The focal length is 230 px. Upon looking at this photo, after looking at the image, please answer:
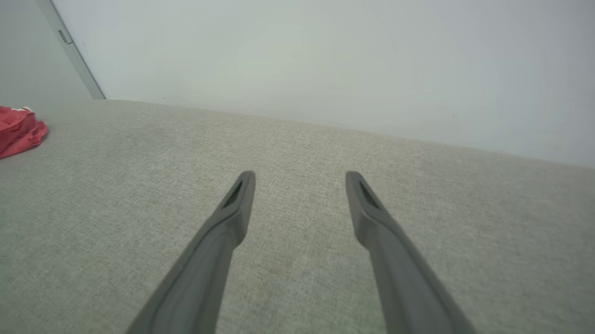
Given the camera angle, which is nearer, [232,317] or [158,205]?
[232,317]

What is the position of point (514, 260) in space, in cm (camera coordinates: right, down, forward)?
(13.9, 6.1, 13.7)

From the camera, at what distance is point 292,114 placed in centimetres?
48.3

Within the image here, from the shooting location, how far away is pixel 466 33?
0.301 metres

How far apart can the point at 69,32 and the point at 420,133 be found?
0.947 meters

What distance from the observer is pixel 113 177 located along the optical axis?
0.217m

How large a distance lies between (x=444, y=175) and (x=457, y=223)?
0.195 feet

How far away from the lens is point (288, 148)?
0.819ft

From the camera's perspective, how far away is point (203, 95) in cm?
55.4

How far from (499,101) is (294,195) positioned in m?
0.362

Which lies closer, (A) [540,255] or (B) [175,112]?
(A) [540,255]

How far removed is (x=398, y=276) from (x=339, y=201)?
0.120 meters

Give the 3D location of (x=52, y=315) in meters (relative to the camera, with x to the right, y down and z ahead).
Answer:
(-0.143, 0.089, 0.121)

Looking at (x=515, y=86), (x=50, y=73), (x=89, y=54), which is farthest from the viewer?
(x=89, y=54)

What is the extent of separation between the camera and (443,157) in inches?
9.14

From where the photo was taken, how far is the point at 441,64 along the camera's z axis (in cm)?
33.4

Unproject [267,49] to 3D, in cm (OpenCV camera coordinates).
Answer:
(-5.4, -21.8, 42.4)

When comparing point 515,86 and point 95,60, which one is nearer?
point 515,86

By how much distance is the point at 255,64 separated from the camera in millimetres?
451

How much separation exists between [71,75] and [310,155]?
805mm

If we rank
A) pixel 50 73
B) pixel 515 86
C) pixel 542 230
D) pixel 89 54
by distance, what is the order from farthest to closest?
pixel 89 54
pixel 50 73
pixel 515 86
pixel 542 230

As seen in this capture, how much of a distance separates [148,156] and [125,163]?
23mm

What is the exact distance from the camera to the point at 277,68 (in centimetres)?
43.7
